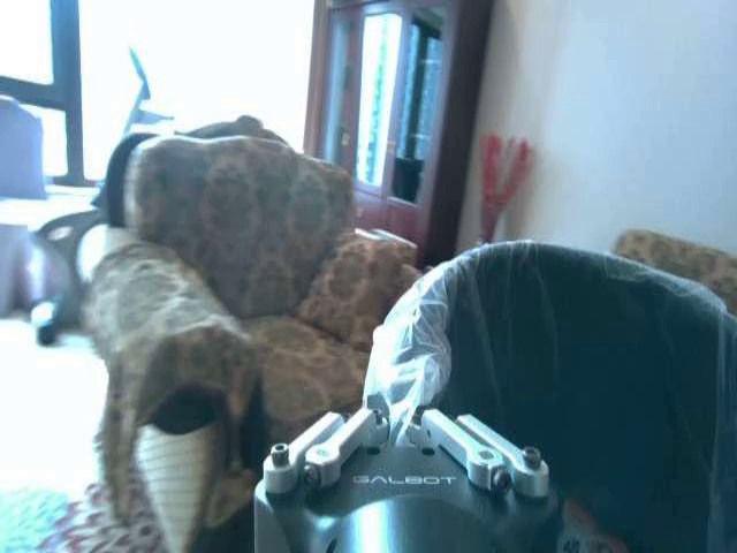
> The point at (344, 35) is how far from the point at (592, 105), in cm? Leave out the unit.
211.3
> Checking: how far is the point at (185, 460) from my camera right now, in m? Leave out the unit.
1.027
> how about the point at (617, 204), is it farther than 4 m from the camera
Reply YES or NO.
NO
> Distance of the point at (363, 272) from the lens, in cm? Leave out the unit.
156.0
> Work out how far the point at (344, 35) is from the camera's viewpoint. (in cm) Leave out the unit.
337.5
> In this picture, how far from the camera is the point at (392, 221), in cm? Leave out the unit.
290.5
